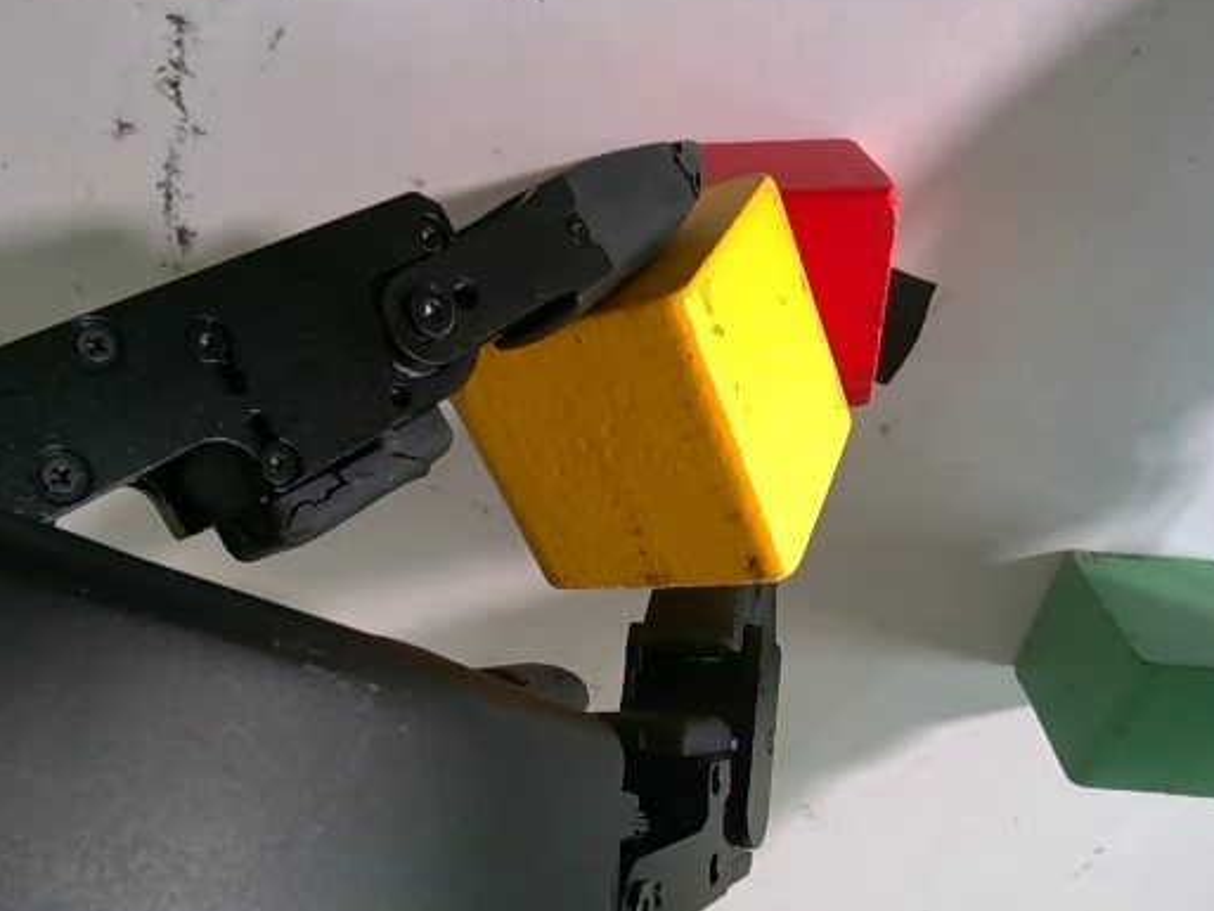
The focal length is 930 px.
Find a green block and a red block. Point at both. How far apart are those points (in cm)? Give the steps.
Green block: pixel (1153, 670), depth: about 23.3 cm
Red block: pixel (838, 230), depth: about 18.3 cm
Gap across the image: about 13.6 cm
Depth gap = 23.3 - 18.3 = 5.0 cm
Distance = sqrt(gap across the image^2 + depth gap^2) = sqrt(13.6^2 + 5.0^2) = 14.5 cm
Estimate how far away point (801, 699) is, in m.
0.30
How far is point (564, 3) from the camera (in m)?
0.21
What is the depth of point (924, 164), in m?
0.22
